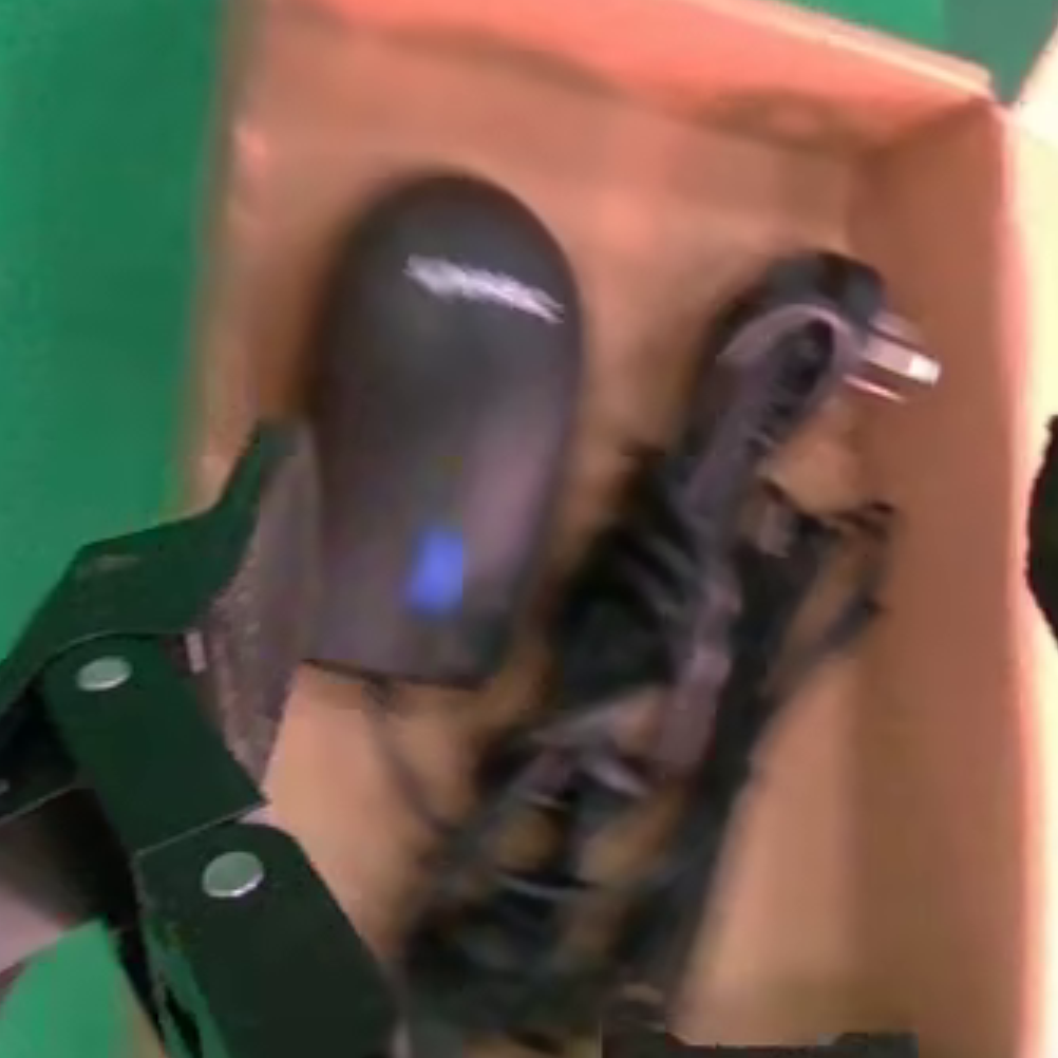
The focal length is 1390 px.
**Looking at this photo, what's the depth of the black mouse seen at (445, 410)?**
10 inches

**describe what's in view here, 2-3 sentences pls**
A dark, rounded computer mouse sits next to a bundled black cable with a shiny metal connector, both inside an open brown box. A dark gripper finger with silver pins reaches in from the left, right beside the mouse. The image is a bit blurry, and green shows outside the box.

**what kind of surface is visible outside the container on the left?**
It's a plain green surface.

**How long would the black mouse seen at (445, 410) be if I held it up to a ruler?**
4 inches

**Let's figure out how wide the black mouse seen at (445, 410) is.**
2 inches

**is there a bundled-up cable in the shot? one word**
Yes

